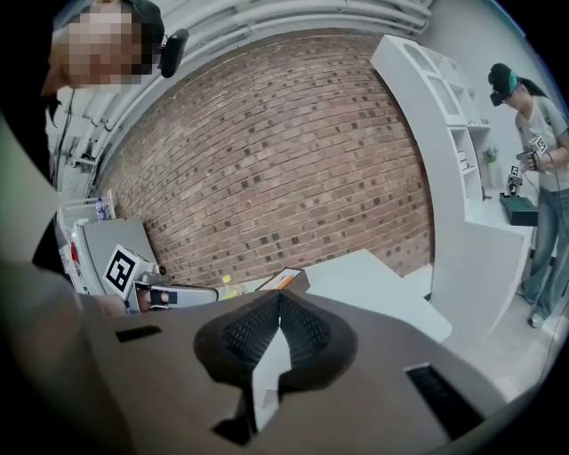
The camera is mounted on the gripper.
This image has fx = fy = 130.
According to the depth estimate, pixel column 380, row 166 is 658 millimetres from the camera.
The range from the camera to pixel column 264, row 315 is 85 millimetres.
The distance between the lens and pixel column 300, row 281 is 537 millimetres.
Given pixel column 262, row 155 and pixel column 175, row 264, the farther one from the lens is pixel column 175, row 264.
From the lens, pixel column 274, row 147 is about 703 millimetres away.
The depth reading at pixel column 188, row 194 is 796 millimetres.
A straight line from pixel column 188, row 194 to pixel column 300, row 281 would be 875 millimetres long.
